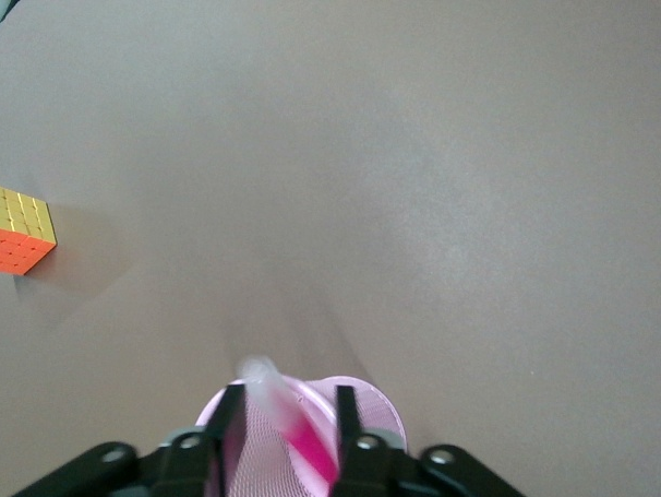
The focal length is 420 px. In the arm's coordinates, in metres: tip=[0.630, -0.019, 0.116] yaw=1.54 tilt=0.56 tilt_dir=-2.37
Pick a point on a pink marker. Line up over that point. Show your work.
Pink marker: at (266, 388)
Going straight down, the gripper lands at: (312, 422)
Error right in the image ≈ -0.015 m
Error up in the image ≈ 0.015 m
Image right, in the arm's axes = (cos(yaw), sin(yaw)) = (cos(1.54), sin(1.54)) = (0.031, 1.000)
Image up, in the arm's axes = (-sin(yaw), cos(yaw)) = (-1.000, 0.031)
Move = error right · image right + error up · image up = -0.015 · (0.031, 1.000) + 0.015 · (-1.000, 0.031) = (-0.015, -0.015) m
Goal = tip + move = (0.630, -0.019) + (-0.015, -0.015) = (0.615, -0.034) m
Distance to move = √((-0.015)² + (-0.015)²) = 0.021 m
Lined up before moving (within 0.02 m)? 0.021 ≥ 0.02, so no
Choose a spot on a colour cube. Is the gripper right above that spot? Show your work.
Colour cube: at (8, 226)
Going straight down, the gripper lands at: (312, 422)
Error right in the image ≈ -0.324 m
Error up in the image ≈ 0.163 m
Image right, in the arm's axes = (cos(yaw), sin(yaw)) = (cos(1.54), sin(1.54)) = (0.031, 1.000)
Image up, in the arm's axes = (-sin(yaw), cos(yaw)) = (-1.000, 0.031)
Move = error right · image right + error up · image up = -0.324 · (0.031, 1.000) + 0.163 · (-1.000, 0.031) = (-0.173, -0.319) m
Goal = tip + move = (0.630, -0.019) + (-0.173, -0.319) = (0.457, -0.338) m
Distance to move = √((-0.173)² + (-0.319)²) = 0.363 m
Lined up (within 0.02 m)? 0.363 ≥ 0.02, so no
